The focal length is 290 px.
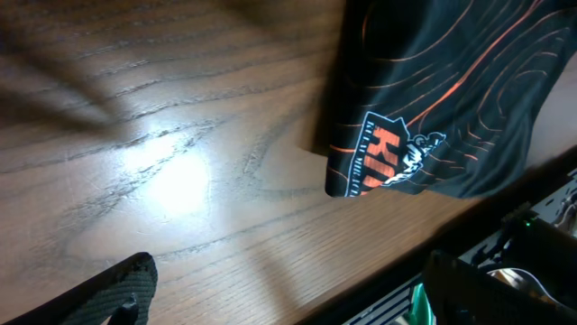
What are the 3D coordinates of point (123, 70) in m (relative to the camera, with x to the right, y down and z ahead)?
(-0.065, -0.036, 0.113)

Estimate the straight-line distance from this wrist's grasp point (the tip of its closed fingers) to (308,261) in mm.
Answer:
136

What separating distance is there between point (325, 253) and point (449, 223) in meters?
0.161

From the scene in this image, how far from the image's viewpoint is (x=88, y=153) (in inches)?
4.74

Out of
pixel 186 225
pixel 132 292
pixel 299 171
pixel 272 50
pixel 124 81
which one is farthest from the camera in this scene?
pixel 299 171

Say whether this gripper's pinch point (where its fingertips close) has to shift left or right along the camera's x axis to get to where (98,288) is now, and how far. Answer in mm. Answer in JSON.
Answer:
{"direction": "left", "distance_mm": 44}

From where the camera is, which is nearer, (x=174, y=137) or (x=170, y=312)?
(x=174, y=137)

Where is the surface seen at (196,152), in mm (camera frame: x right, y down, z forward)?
(-46, -5, 142)

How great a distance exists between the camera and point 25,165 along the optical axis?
112 millimetres

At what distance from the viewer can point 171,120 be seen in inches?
5.11

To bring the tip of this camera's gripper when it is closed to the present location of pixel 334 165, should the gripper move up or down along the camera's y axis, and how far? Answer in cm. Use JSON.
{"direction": "up", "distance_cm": 3.2}

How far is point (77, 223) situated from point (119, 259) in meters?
0.030

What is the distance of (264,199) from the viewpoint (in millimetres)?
176

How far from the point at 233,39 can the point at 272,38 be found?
18 millimetres

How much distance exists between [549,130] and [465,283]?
34.6cm

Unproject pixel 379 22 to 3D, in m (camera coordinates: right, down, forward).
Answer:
(0.042, -0.067, 0.138)

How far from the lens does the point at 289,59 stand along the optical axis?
14.2 cm

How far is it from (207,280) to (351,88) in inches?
5.68

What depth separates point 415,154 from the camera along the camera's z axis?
173 mm

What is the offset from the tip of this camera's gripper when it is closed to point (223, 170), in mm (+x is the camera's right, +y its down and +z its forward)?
(-35, -30, 58)

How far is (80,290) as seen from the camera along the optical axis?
67mm

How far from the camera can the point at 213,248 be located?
175 mm

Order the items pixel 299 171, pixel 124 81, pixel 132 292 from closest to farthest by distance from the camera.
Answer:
pixel 132 292 → pixel 124 81 → pixel 299 171

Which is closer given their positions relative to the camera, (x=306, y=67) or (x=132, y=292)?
(x=132, y=292)

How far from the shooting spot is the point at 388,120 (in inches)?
6.08

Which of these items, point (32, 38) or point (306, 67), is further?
point (306, 67)

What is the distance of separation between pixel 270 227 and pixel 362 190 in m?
0.065
